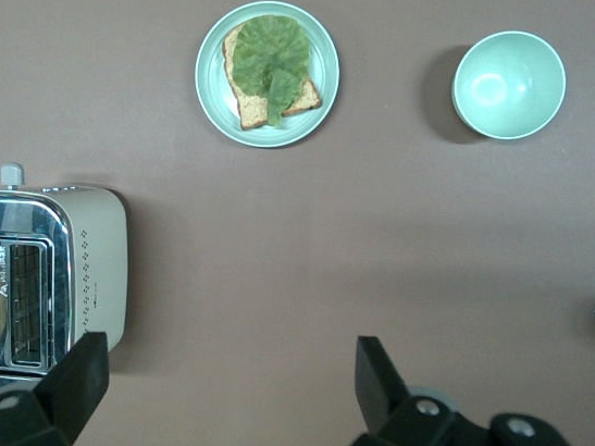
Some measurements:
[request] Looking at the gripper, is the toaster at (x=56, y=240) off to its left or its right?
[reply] left
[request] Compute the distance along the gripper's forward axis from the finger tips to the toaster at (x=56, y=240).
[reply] approximately 0.296 meters
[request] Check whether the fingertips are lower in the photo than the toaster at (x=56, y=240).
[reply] yes
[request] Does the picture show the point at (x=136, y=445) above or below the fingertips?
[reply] below
